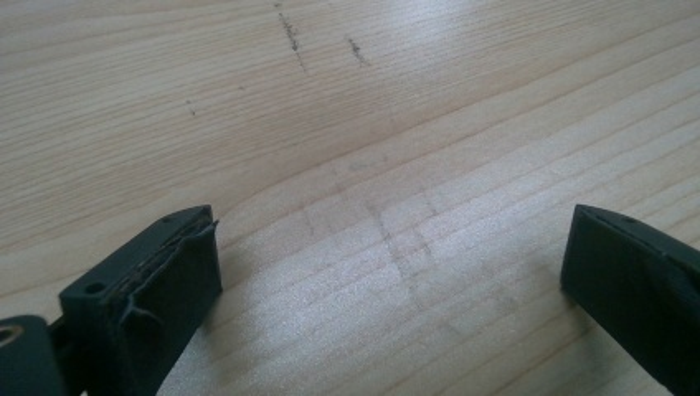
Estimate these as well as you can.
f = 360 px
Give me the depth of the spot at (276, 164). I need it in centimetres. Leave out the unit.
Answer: 11.5
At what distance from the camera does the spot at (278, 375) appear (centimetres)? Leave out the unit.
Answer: 8.7
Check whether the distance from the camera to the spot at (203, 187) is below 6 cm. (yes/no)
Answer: No.
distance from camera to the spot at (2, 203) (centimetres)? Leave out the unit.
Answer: 11.0
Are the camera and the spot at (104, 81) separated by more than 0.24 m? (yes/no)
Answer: No.
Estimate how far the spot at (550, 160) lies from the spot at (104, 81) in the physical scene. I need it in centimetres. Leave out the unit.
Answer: 15.9
